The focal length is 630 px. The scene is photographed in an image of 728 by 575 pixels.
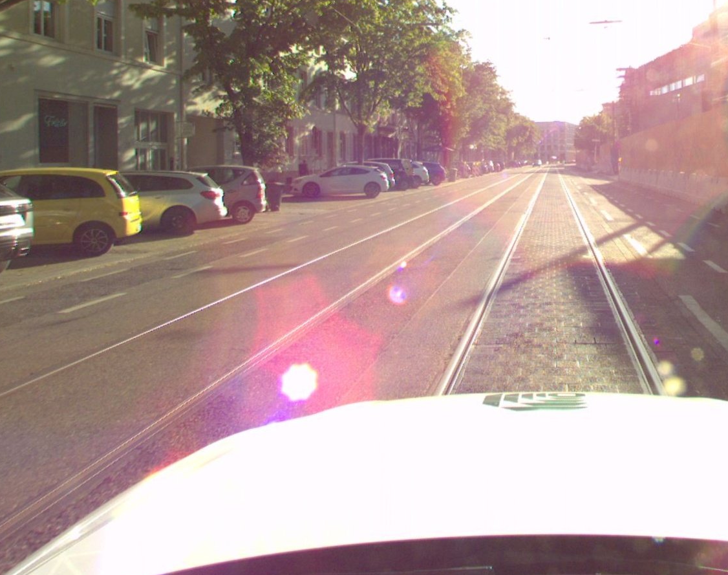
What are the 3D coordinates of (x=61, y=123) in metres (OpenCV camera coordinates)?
(-9.87, -5.68, 23.86)

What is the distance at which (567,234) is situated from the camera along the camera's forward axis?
39.8 feet

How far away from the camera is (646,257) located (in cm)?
893

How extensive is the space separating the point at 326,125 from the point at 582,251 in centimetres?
3227

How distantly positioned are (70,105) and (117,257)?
10.7 m

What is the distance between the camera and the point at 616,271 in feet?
26.2

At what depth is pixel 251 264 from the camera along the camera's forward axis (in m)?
10.8

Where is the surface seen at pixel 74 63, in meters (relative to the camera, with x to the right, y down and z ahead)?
(-8.44, -6.78, 20.73)

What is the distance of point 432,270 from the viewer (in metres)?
8.95

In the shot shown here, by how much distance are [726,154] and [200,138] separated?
22033 millimetres

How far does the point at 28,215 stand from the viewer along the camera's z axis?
10668 millimetres

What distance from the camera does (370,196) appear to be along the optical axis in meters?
29.3

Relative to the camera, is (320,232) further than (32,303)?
Yes

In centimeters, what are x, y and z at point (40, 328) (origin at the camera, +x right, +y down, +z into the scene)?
(-307, 30, 752)

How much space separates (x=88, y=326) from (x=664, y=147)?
77.9 feet

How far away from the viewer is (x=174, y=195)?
53.0 ft

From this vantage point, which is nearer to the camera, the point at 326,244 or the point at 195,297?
the point at 195,297

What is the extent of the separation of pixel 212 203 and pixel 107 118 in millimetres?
8621

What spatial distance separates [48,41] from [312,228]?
1012 centimetres

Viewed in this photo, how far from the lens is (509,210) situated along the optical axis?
1827 cm

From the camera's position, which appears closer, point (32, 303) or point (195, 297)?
point (195, 297)

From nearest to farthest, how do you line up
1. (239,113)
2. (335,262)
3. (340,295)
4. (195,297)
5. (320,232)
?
1. (340,295)
2. (195,297)
3. (335,262)
4. (320,232)
5. (239,113)

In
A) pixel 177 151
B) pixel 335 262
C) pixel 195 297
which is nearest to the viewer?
pixel 195 297
